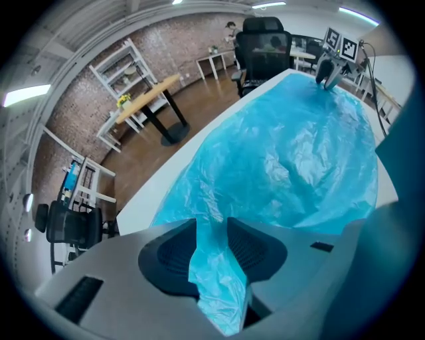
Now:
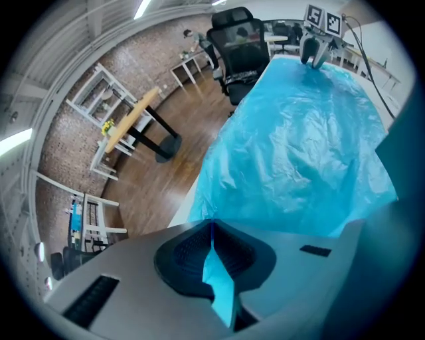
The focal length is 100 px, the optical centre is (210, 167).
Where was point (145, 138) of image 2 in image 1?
[156, 119]
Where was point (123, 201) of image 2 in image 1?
[120, 173]
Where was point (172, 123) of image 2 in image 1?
[185, 111]
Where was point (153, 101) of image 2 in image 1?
[172, 87]
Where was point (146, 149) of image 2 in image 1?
[154, 129]
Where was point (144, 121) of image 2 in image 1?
[159, 103]
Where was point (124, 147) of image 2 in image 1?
[134, 123]
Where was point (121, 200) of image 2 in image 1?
[119, 171]
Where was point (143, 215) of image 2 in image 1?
[135, 190]
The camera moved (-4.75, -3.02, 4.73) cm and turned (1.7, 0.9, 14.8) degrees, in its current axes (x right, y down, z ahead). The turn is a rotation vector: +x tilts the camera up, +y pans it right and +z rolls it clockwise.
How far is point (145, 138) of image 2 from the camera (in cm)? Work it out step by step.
Same point in image 1: (156, 119)
Lens distortion: too large to triangulate
Depth by eye ≈ 103.8 cm
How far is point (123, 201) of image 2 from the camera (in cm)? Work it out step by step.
Same point in image 1: (120, 173)
Lens distortion: too large to triangulate
Depth by eye ≈ 156.3 cm
